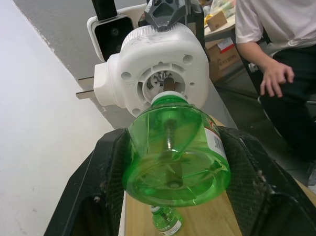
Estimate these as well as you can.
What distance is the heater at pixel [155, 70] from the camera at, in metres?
0.116 m
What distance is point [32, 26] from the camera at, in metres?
0.604 m
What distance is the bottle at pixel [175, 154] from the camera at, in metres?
0.073 m
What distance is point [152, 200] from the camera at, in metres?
0.088 m
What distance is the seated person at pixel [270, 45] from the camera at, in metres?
0.921 m
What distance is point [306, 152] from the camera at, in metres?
0.904 m
